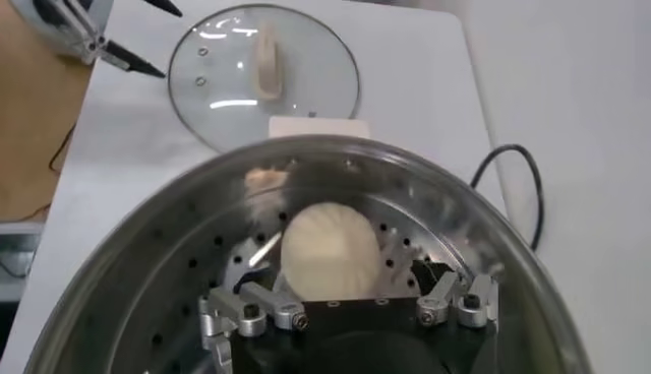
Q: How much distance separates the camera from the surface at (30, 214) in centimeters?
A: about 108.5 centimetres
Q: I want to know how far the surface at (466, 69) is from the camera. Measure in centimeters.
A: about 53.5 centimetres
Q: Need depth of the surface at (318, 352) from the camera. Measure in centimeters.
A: about 13.0 centimetres
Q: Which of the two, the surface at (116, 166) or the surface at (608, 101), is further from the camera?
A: the surface at (608, 101)
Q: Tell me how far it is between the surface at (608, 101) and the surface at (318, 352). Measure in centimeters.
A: about 61.9 centimetres
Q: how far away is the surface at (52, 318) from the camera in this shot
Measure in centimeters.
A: about 16.0 centimetres
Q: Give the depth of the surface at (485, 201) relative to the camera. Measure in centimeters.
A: about 22.0 centimetres
